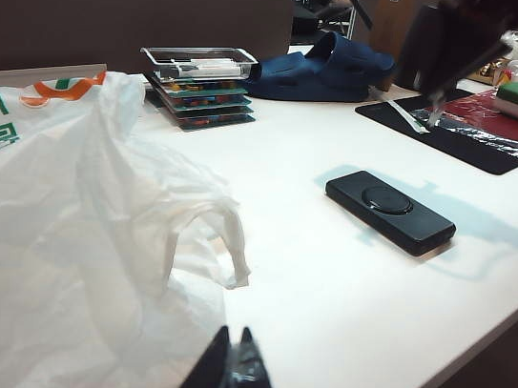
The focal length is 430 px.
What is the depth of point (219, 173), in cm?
54.9
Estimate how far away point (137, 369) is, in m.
0.266
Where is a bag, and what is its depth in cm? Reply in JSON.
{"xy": [84, 306], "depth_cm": 25.9}
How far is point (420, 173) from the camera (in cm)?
60.8
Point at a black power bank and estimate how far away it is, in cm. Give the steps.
Pixel: (411, 225)
Endpoints: (332, 179), (441, 244)
Apparent size = sqrt((441 - 332)^2 + (244 - 179)^2) = 127 px
Actual size ≈ 14.3 cm
Distance = focal length * actual size / apparent size = 430 * 14.3 / 127 = 48.4 cm
